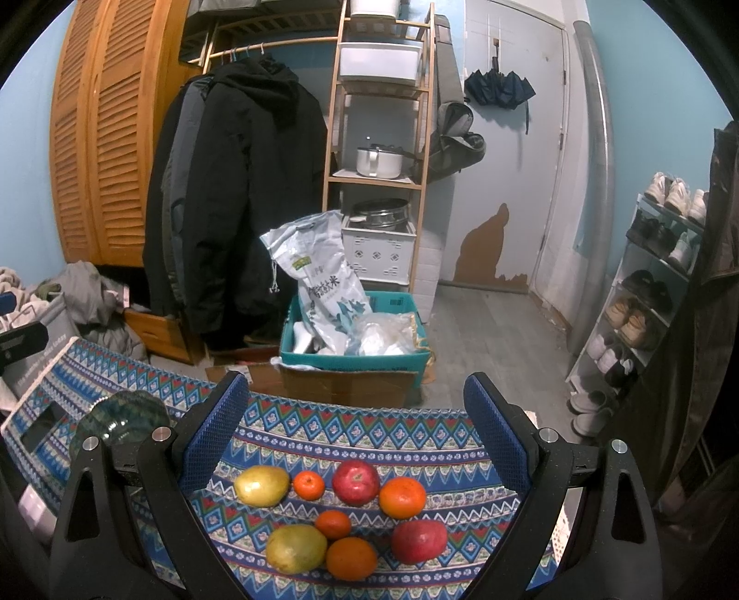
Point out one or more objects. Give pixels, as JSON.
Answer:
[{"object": "plate", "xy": [122, 418]}]

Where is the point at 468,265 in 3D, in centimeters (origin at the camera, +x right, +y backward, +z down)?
(70.2, -171.0, -21.2)

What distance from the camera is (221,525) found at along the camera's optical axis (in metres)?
0.264

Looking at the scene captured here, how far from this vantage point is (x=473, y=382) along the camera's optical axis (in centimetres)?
10.2

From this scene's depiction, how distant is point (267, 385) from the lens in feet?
2.794

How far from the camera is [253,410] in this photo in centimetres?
44.6

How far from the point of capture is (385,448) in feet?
1.365

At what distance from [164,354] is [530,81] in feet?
7.695

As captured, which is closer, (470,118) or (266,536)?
(266,536)

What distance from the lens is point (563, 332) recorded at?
1.367 meters

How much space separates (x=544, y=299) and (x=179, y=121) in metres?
2.078

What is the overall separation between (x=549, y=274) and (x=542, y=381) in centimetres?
85.5

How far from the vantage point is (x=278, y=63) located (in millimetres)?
655

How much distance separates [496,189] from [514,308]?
73.7 cm

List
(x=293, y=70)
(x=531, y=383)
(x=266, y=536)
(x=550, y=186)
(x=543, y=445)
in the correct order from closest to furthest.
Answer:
(x=543, y=445)
(x=266, y=536)
(x=293, y=70)
(x=531, y=383)
(x=550, y=186)

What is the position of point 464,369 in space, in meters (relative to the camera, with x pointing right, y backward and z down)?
(0.450, -1.115, 0.301)

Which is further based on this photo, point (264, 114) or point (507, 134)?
point (507, 134)

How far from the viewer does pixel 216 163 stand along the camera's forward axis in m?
0.570
